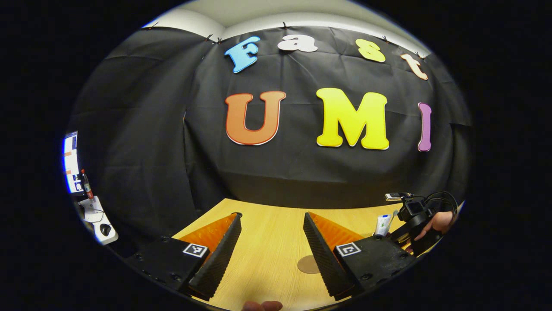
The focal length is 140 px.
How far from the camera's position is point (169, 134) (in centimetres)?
50.7

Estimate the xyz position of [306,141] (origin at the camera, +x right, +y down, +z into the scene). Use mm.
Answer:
(129, -78, 548)

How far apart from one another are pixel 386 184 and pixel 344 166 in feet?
0.809

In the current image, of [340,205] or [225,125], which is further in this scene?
[225,125]

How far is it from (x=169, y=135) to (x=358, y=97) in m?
0.893

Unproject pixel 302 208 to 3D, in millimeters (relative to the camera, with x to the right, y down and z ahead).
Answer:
(118, 250, 542)

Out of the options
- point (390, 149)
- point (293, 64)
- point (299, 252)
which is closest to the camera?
point (299, 252)

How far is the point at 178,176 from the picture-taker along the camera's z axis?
55.3 cm

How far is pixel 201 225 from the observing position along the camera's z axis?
14.60 inches

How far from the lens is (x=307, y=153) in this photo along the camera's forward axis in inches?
21.53

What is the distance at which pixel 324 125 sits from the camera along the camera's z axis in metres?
0.523

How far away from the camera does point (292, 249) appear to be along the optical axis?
0.307 metres

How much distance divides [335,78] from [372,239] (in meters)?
0.667

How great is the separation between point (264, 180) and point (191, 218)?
1.701 ft

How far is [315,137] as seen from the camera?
54.1cm

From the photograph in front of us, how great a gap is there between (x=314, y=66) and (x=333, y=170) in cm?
56.1

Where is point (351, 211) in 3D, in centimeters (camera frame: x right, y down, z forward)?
(33.4, 26.7, 49.3)

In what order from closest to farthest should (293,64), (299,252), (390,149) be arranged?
(299,252) → (390,149) → (293,64)

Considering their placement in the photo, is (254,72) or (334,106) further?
(254,72)

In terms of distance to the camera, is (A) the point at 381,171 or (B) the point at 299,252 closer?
(B) the point at 299,252

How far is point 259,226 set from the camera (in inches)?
16.19

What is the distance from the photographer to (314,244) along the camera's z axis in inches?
3.78

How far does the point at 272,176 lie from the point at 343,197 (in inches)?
12.60
